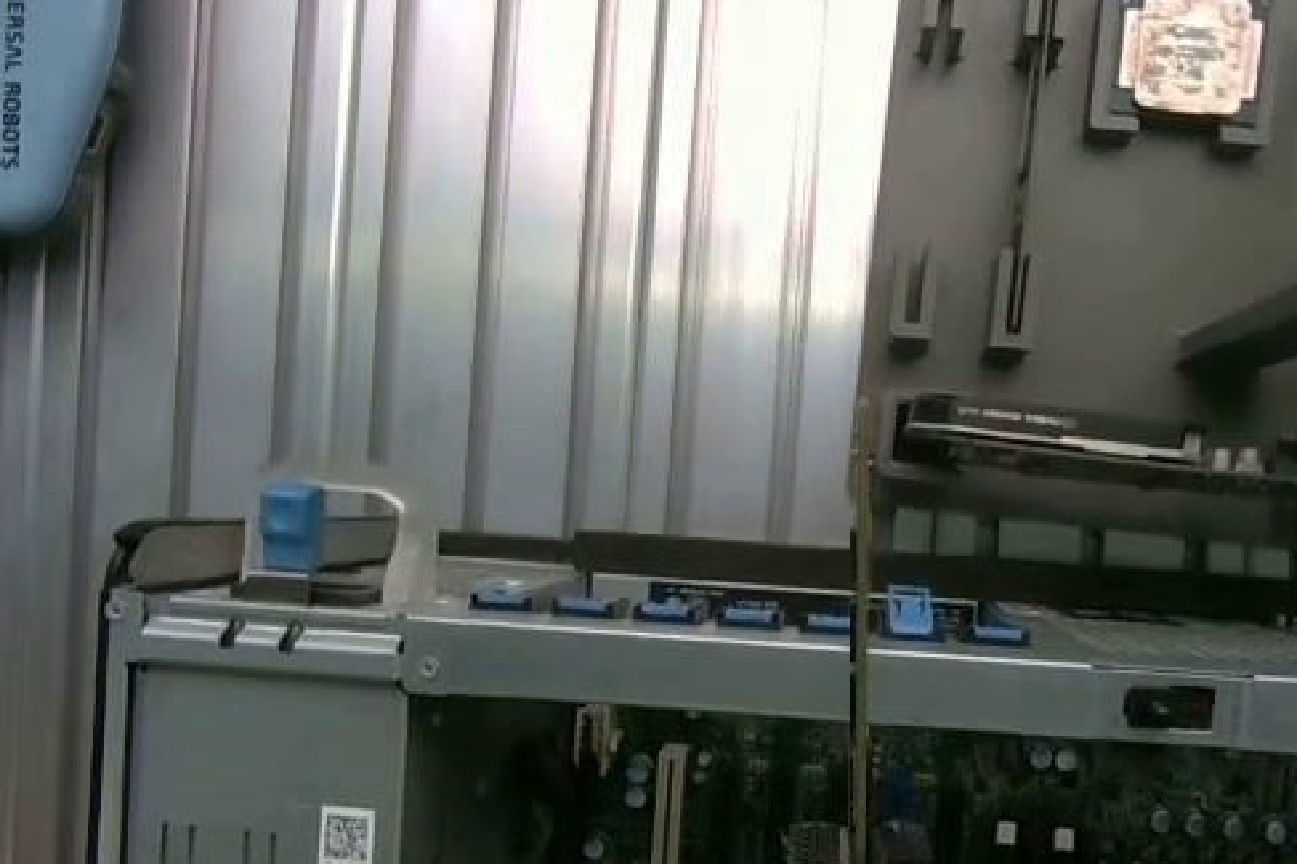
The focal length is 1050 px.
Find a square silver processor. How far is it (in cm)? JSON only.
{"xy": [1189, 41], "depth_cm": 37.4}
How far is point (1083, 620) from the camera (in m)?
0.340
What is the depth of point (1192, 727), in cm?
23.1
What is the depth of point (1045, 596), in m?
0.380
